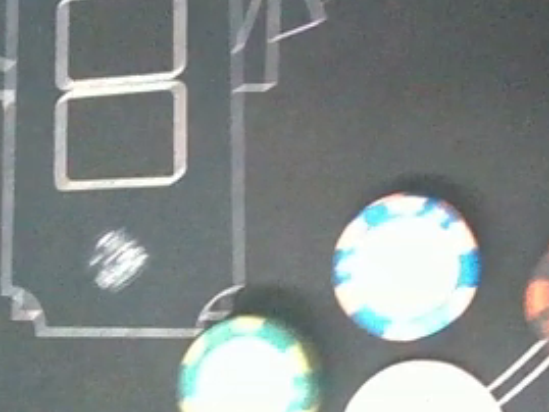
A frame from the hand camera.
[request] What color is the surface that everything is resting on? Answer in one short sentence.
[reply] The surface is dark gray or black.
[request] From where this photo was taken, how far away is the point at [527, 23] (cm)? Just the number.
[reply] 23.7
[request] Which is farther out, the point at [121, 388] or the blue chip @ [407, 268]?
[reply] point at [121, 388]
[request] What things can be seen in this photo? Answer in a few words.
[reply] Poker chips, a white disc, a dark surface with pale printed lines
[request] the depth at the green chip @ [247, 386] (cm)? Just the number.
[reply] 23.5
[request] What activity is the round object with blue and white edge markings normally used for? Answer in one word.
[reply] Gambling
